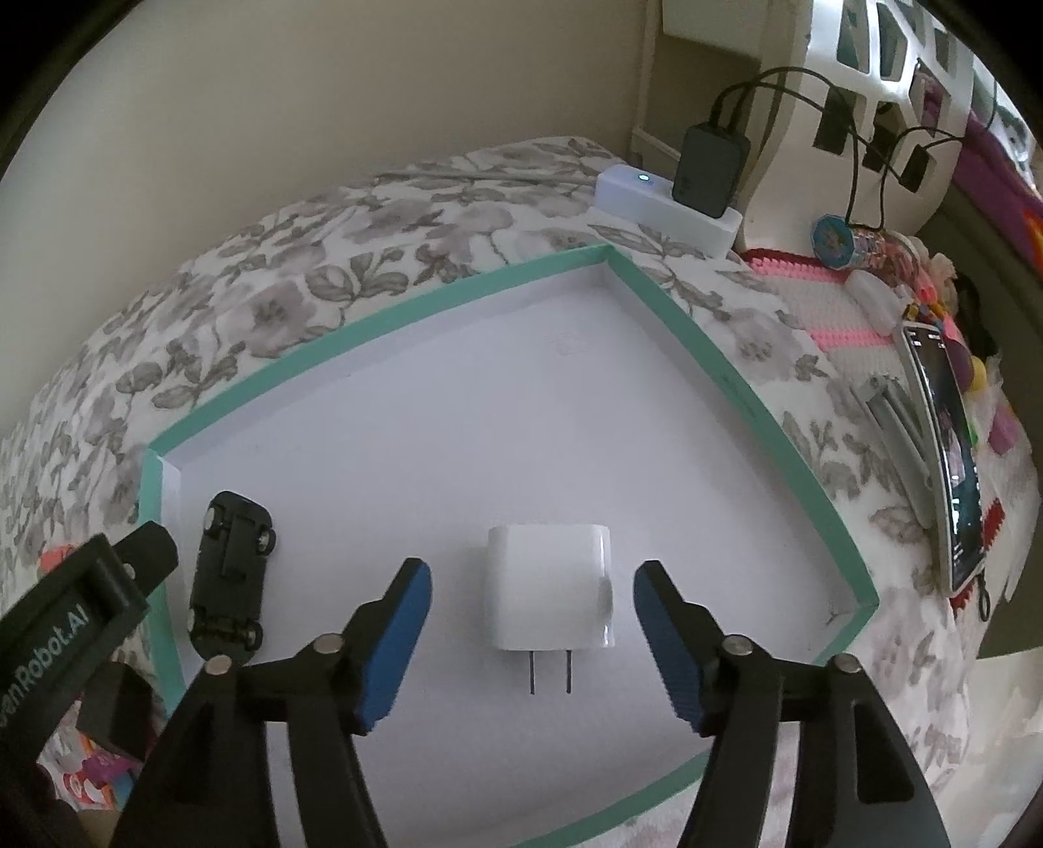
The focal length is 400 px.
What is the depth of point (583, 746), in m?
0.12
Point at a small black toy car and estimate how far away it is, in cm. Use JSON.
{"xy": [236, 543], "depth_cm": 13.5}
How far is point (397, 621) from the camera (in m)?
0.09
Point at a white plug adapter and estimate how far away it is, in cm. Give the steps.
Position in the image: (548, 587)
Edges: (486, 610), (613, 605)
Size in the image = √((613 - 486)² + (610 - 605)²) = 127 px
Physical size ≈ 4.1 cm
Depth = focal length · physical size / size in the image = 400 · 4.1 / 127 = 12.9 cm
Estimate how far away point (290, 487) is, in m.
0.17
